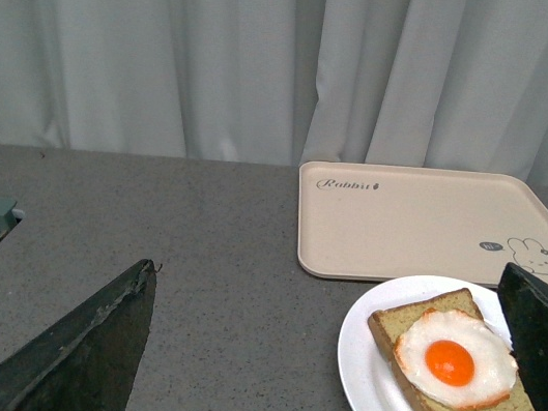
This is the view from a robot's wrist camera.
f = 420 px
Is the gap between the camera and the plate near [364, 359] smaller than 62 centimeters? yes
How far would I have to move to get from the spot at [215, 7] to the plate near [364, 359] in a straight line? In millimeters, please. About 482 millimeters, straight-line.
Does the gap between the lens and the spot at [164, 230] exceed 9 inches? yes
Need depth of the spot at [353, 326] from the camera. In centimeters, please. About 39.4 centimeters.
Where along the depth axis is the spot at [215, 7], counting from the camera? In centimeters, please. Approximately 56.5 centimeters.
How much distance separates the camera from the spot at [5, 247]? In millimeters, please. The depth is 512 millimeters.
